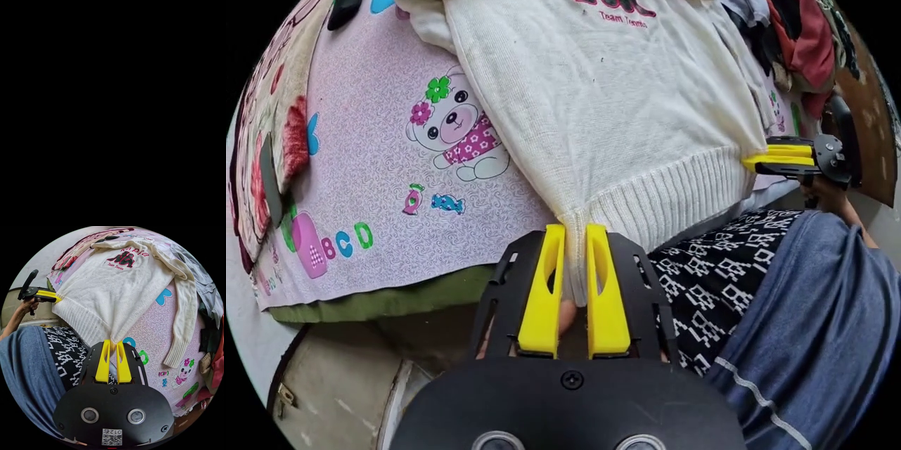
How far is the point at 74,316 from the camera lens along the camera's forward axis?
304 millimetres

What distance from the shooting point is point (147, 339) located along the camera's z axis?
217 millimetres

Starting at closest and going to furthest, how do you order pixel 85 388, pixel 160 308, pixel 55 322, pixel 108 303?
pixel 85 388 < pixel 160 308 < pixel 108 303 < pixel 55 322

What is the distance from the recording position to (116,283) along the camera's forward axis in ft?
0.702

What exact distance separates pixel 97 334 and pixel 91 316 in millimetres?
86

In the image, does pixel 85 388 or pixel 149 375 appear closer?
pixel 85 388

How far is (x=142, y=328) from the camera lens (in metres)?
0.219

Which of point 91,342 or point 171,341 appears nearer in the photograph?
point 171,341

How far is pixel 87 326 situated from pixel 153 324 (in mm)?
274

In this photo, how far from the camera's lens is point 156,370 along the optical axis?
0.707 feet

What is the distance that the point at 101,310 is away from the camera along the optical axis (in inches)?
9.87

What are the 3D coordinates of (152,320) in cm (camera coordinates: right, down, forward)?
(14.4, -7.0, 20.3)

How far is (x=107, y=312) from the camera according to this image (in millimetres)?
244

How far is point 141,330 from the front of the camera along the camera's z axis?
0.222m

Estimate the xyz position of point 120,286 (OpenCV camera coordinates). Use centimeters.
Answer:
(3.2, -21.4, 21.2)

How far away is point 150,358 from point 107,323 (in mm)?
216

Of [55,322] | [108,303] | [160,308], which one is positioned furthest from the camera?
[55,322]

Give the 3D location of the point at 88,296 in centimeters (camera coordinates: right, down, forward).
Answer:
(-11.9, -20.9, 26.6)

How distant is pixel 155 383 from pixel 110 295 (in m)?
0.430

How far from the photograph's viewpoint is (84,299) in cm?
27.4

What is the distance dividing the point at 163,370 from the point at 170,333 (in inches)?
5.99

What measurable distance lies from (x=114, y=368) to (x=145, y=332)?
0.194 metres

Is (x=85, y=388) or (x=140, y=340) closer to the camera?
(x=85, y=388)
